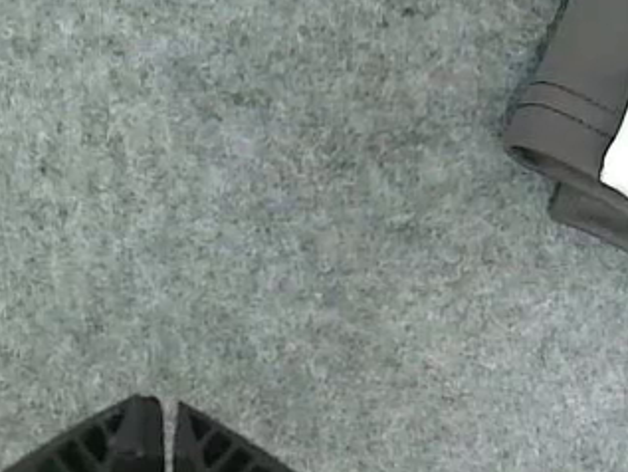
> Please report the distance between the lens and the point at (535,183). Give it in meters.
0.274 meters.
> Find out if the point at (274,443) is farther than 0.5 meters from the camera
Nope.
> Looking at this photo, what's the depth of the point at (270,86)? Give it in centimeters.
25.1 centimeters.
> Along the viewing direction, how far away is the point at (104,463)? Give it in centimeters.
11.7 centimeters.
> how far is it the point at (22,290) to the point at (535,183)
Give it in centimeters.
15.2 centimeters.
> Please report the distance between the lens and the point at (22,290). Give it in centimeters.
23.3 centimeters.
